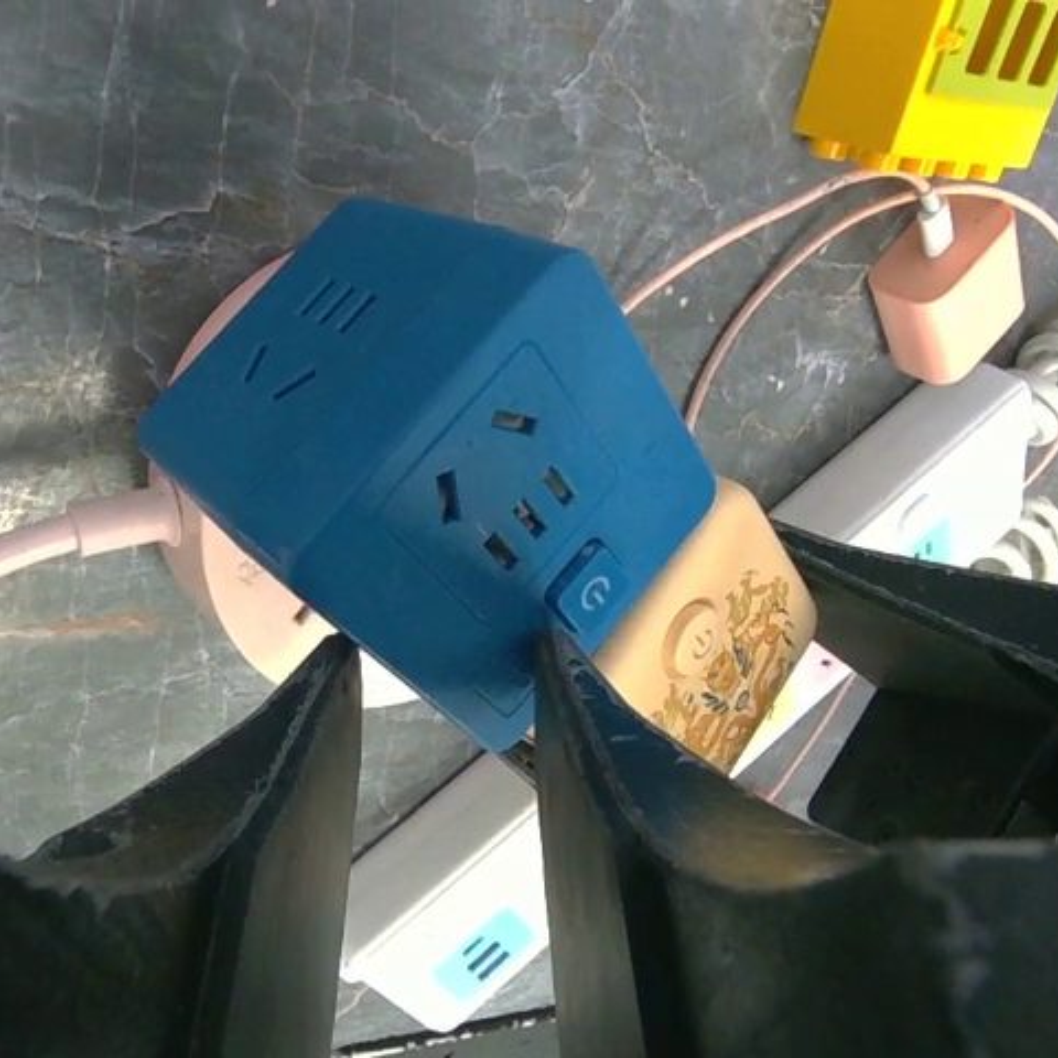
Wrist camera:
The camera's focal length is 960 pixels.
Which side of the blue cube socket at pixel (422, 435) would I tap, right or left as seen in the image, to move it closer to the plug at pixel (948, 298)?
left
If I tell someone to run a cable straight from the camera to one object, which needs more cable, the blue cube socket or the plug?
the plug
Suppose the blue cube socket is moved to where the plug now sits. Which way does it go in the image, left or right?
right
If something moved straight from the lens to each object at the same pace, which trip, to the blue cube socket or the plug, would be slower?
the plug
